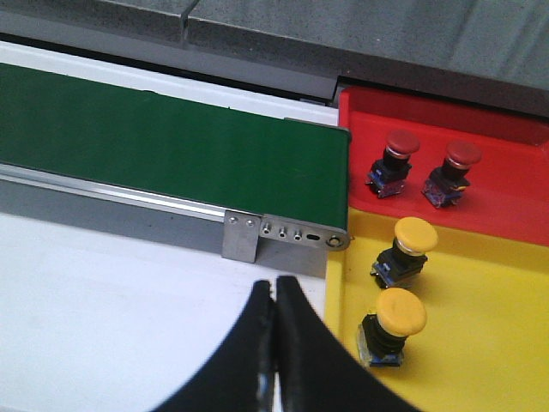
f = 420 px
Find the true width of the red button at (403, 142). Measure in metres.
0.034 m
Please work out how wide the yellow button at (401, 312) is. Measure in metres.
0.036 m
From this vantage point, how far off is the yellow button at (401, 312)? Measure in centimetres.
31.1 cm
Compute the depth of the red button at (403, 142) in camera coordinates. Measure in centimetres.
45.9 cm
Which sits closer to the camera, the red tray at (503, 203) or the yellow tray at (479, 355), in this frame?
the yellow tray
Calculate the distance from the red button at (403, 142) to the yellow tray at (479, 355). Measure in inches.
8.6 in
